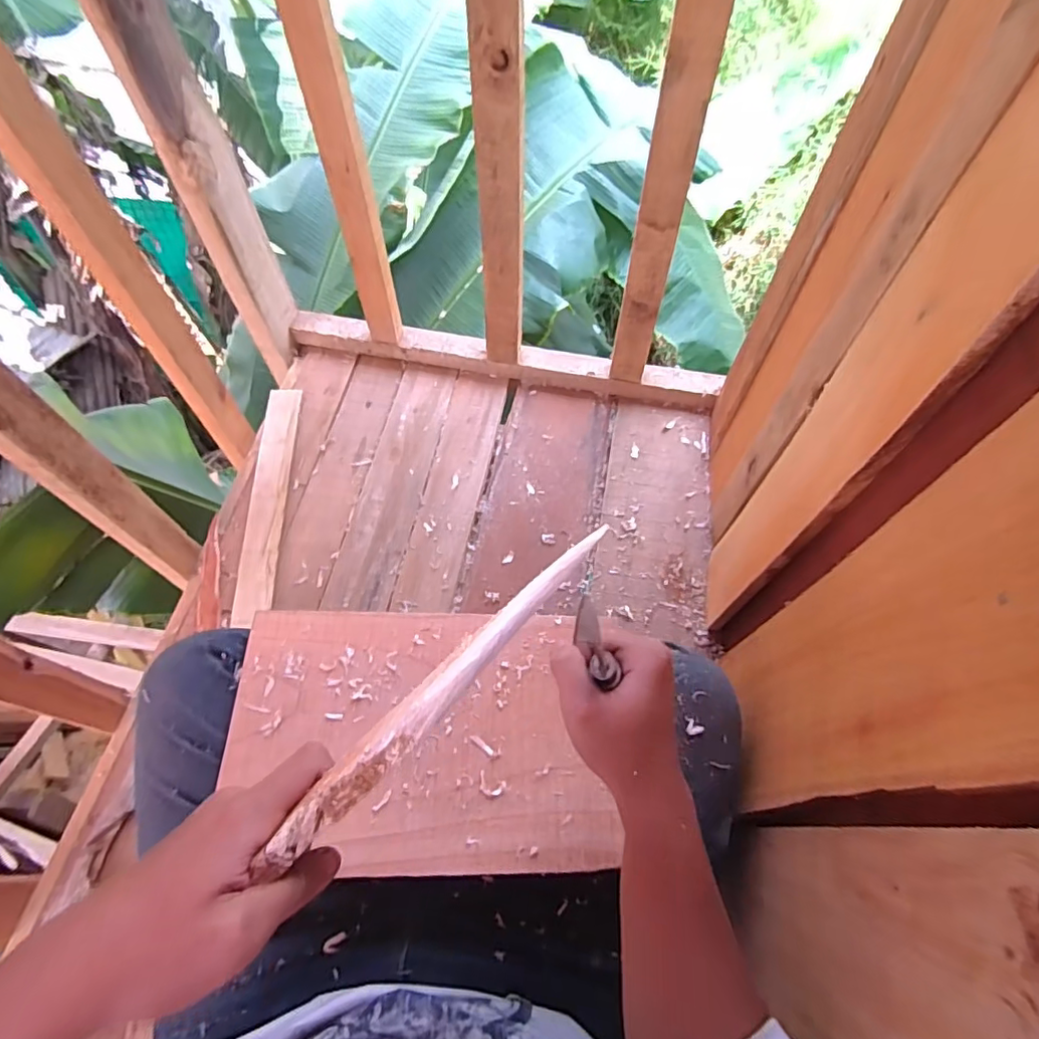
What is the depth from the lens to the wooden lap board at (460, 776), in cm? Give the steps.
Edge pixels: (217, 784), (603, 784)
Actual span parallel to the image plane ≈ 32.0 cm
Span in the image = 603 − 217 = 386 px
Focal length ≈ 570 px
Distance = focal length × actual span / span in the image = 570 × 32.0 / 386 = 47.3 cm
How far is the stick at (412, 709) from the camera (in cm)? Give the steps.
Edge pixels: (251, 879), (606, 524)
Actual span parallel to the image plane ≈ 23.2 cm
Span in the image = √((606 − 251)² + (879 − 524)²) = 502 px
Distance = focal length × actual span / span in the image = 570 × 23.2 / 502 = 26.3 cm
